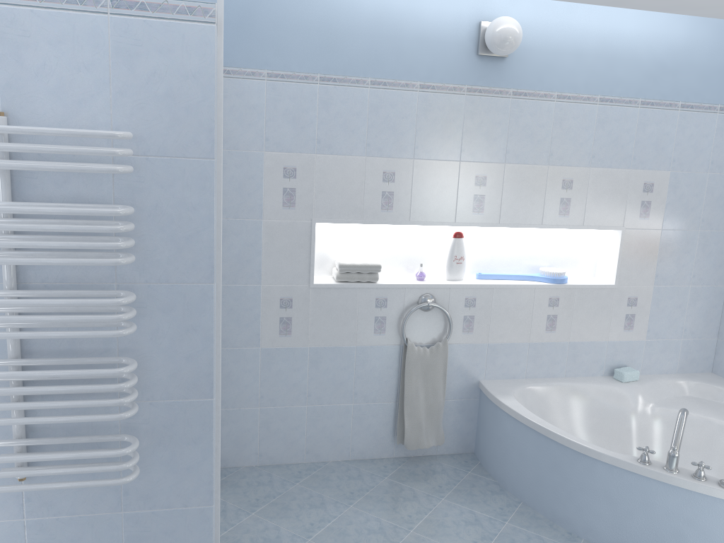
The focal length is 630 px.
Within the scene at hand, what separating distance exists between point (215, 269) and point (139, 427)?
1.61 ft

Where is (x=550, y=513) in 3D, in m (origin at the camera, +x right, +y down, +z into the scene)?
(0.91, 1.16, 3.01)

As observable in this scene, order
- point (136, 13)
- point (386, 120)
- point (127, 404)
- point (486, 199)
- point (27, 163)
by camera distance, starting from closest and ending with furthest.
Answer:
point (27, 163) < point (136, 13) < point (127, 404) < point (386, 120) < point (486, 199)

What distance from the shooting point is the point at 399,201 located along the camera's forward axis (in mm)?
3249

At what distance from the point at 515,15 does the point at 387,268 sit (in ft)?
4.80

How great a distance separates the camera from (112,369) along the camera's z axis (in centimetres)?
156

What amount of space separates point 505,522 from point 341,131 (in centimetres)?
205

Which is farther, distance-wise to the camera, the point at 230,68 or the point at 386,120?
the point at 386,120

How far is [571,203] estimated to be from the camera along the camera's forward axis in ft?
11.4

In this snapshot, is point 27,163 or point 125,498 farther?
point 125,498

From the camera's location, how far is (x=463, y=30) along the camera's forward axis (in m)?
3.14

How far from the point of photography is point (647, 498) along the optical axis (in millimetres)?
2676

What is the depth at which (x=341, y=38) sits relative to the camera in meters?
3.02

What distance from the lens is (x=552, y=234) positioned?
3.69 metres

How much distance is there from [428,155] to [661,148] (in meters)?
1.37

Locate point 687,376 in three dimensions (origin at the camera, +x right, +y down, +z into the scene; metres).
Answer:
(1.98, 0.64, 3.81)

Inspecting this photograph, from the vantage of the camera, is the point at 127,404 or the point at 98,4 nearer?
the point at 98,4

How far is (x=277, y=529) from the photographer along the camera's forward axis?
284 cm

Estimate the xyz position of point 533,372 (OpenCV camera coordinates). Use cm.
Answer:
(99, 59, 363)

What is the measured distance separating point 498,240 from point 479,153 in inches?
22.8

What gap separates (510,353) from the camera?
357cm

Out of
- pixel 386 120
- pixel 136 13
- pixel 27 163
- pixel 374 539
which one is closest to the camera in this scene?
pixel 27 163

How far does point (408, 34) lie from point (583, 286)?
5.58 ft
